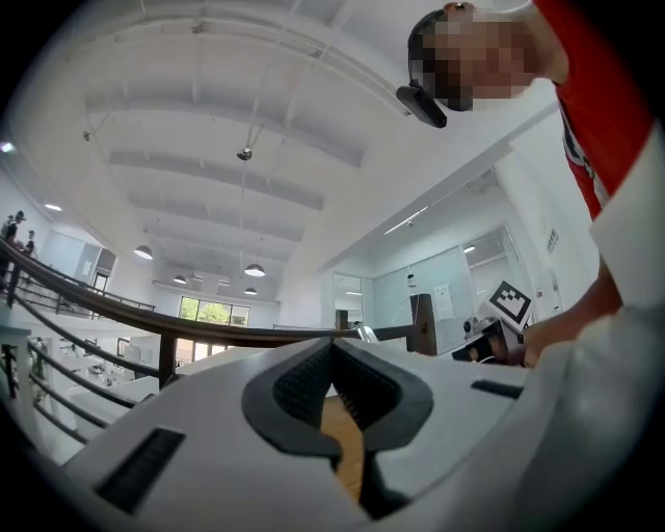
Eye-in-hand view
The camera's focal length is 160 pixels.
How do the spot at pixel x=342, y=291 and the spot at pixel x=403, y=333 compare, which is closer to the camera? Of the spot at pixel x=342, y=291 and the spot at pixel x=403, y=333, the one in front from the camera's view is the spot at pixel x=403, y=333.
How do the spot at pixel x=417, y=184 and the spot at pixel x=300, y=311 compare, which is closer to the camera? Of the spot at pixel x=417, y=184 and the spot at pixel x=300, y=311, the one in front from the camera's view is the spot at pixel x=417, y=184.
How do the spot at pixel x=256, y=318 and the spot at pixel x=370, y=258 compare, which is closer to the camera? Of the spot at pixel x=256, y=318 and the spot at pixel x=370, y=258, the one in front from the camera's view is the spot at pixel x=370, y=258.
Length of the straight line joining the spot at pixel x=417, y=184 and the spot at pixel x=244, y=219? In the real scene, the spot at pixel x=417, y=184 and the spot at pixel x=244, y=219 are separated by 4.12 m, point to point.
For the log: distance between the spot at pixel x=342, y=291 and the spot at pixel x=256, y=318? The distance of the spot at pixel x=342, y=291 from the spot at pixel x=256, y=318 is about 4.10 m.
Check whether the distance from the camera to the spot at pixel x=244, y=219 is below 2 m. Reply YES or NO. NO
